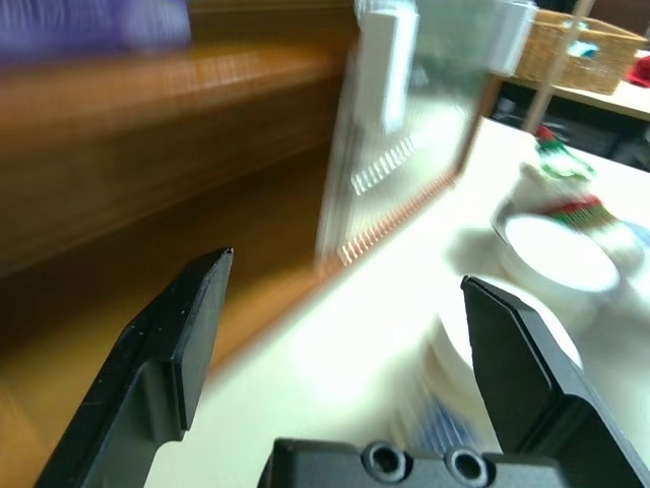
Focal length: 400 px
Measured from the camera, the farther of the point at (572, 455) and the point at (348, 248) is the point at (348, 248).
In camera coordinates, the point at (356, 226) has a depth of 32 centimetres.
Judging by eye, the point at (143, 387) is 7 centimetres from the camera.
The range from the camera to the point at (120, 347) is 7 centimetres.
distance from the point at (143, 387) to the point at (356, 226) is roughly 26 centimetres
The point at (194, 382) sits 8 centimetres from the camera.
In camera coordinates, the point at (149, 464) has a depth of 7 centimetres.
The point at (149, 464) lies at a distance from the point at (348, 248) of about 26 centimetres.
